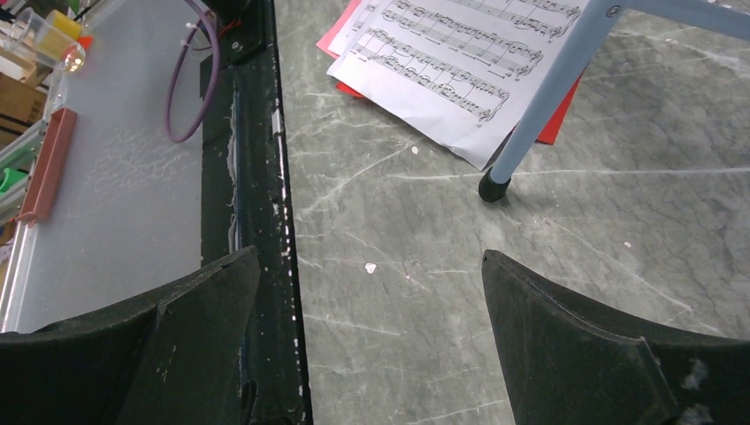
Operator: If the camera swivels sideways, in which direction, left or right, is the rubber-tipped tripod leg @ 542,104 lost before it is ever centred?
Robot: left
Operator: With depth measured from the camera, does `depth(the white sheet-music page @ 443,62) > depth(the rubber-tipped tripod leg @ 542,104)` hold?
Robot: yes
